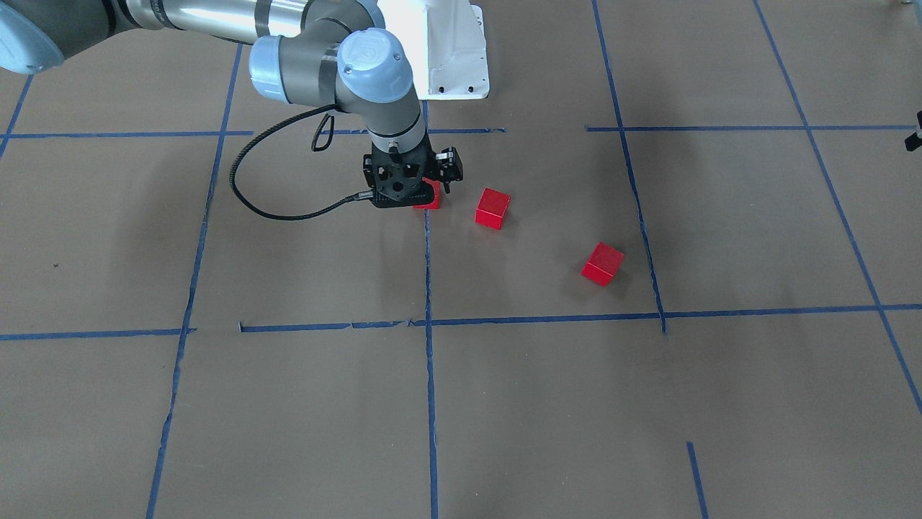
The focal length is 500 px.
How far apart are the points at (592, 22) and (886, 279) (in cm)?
78.7
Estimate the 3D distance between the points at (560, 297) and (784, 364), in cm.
38.6
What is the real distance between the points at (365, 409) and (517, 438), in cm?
24.0
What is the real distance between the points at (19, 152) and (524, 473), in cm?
107.3
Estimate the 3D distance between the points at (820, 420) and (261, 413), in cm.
88.3
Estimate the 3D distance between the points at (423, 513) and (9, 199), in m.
0.910
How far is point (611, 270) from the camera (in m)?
0.835
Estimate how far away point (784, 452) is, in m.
0.776
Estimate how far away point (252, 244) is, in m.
0.878
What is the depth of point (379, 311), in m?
0.838
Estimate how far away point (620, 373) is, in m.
0.812
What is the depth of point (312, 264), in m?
0.874
